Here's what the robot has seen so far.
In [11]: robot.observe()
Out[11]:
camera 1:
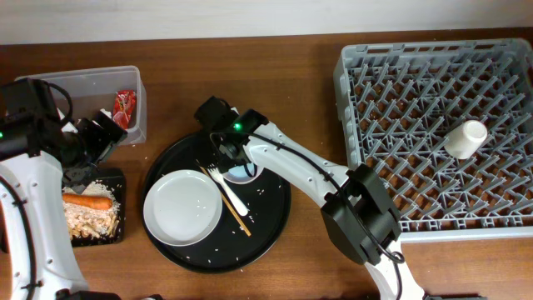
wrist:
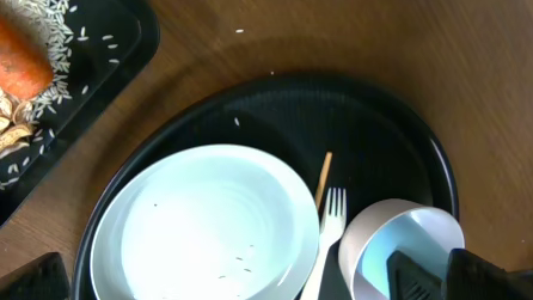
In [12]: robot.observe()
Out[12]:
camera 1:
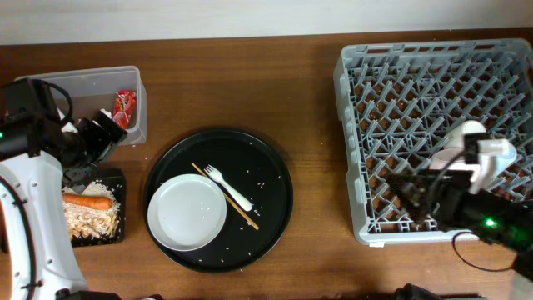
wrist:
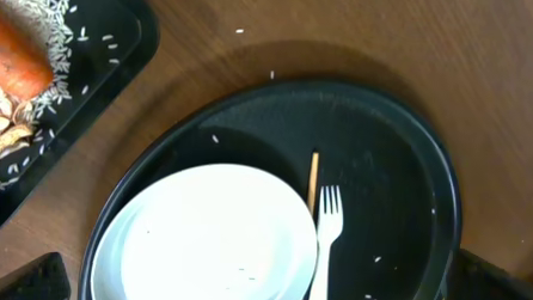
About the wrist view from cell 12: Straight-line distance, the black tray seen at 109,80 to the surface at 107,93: 9mm.
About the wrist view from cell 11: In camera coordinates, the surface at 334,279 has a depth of 394mm.
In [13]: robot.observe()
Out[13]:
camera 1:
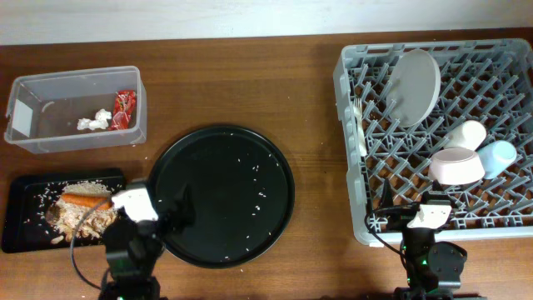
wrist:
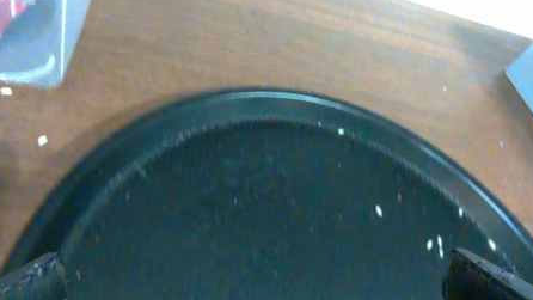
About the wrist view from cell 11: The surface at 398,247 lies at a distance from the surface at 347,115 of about 122mm.
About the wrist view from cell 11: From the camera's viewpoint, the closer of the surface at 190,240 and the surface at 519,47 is the surface at 190,240.
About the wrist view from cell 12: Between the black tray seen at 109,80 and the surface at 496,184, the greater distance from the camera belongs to the surface at 496,184.
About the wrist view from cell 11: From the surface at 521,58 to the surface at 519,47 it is 12mm.
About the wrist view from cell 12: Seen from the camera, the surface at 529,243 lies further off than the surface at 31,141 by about 229mm.
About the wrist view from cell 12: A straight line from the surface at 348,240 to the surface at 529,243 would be 270mm long.
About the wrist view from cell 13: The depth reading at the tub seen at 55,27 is 228mm.
